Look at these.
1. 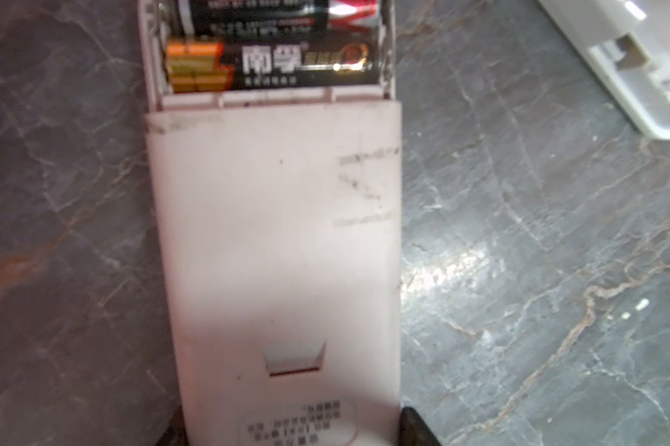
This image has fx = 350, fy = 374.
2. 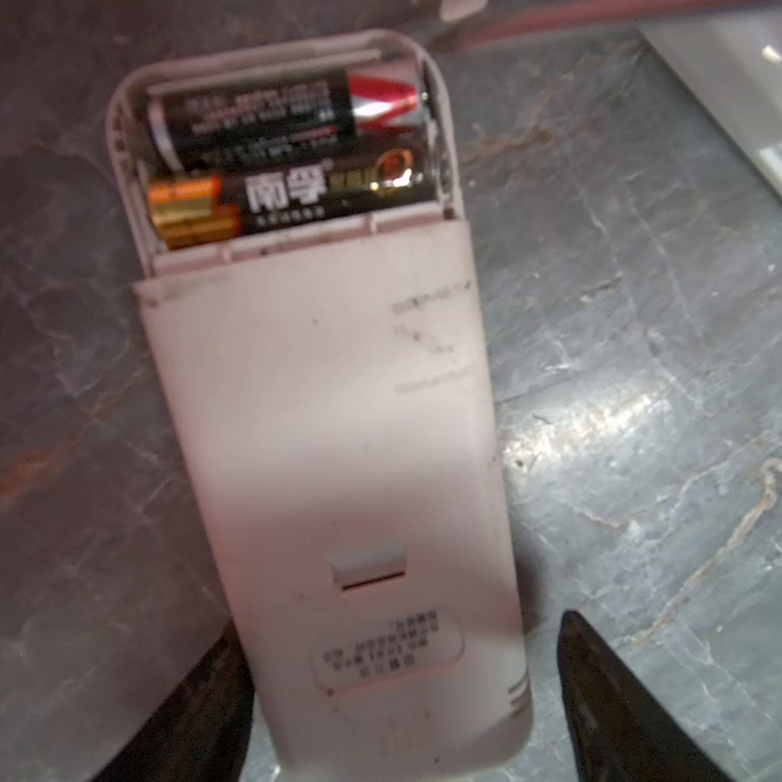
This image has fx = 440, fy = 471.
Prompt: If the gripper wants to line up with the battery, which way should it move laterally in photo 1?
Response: left

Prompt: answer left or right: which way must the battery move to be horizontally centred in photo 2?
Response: right

